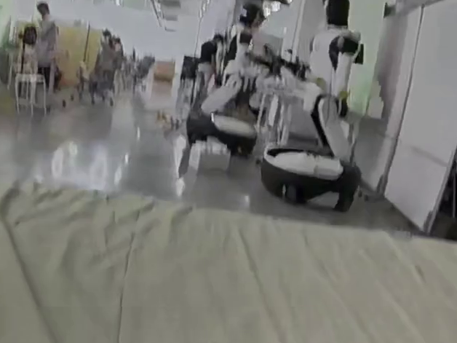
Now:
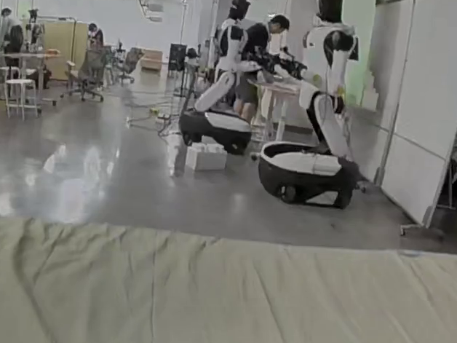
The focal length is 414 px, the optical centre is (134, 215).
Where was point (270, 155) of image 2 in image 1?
[272, 156]
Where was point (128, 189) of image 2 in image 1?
[129, 182]
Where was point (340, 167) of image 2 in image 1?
[342, 171]
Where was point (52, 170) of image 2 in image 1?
[58, 163]
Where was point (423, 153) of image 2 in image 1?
[425, 160]
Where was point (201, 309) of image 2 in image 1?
[181, 258]
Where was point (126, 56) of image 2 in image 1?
[138, 63]
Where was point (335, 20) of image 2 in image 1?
[341, 25]
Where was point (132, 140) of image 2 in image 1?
[138, 141]
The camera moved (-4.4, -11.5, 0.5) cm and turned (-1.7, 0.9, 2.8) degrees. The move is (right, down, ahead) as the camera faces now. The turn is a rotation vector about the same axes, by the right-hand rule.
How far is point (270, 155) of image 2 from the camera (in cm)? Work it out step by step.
Match in image 1: (272, 156)
Lens distortion: too large to triangulate
Depth ≈ 293.0 cm
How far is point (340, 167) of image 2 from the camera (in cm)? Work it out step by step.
Match in image 1: (342, 171)
Lens distortion: too large to triangulate
Depth ≈ 265.5 cm
